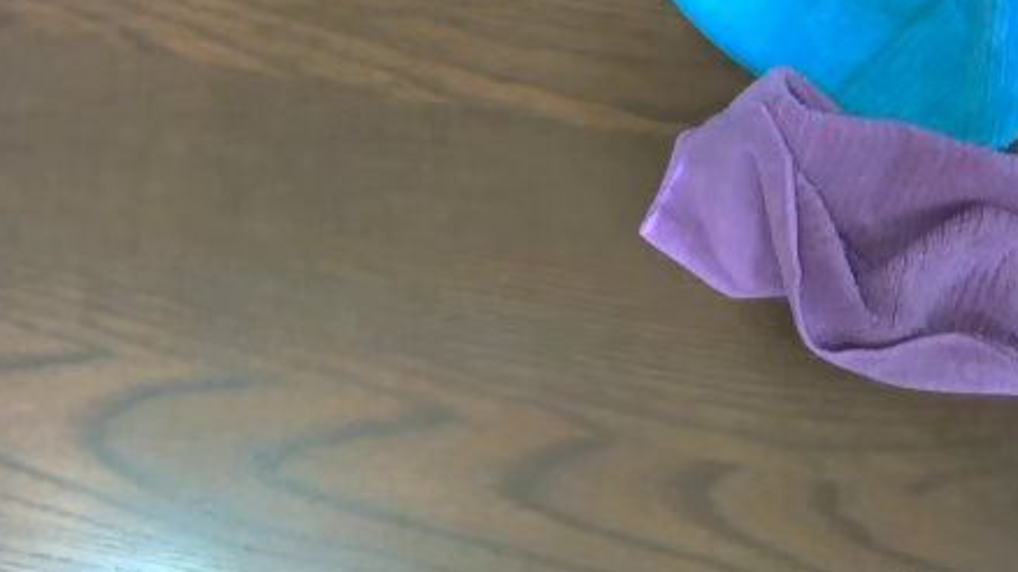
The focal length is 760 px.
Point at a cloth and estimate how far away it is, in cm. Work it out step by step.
Position in the image: (923, 240)
Endpoints: (836, 363), (917, 128)
Span in the image = sqrt((917 - 836)**2 + (363 - 128)**2) = 249 px
Actual span ~ 12.7 cm
Depth = focal length * actual span / span in the image = 760 * 12.7 / 249 = 38.8 cm
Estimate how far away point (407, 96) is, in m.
0.44
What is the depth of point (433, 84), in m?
0.45
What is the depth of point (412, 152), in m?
0.44
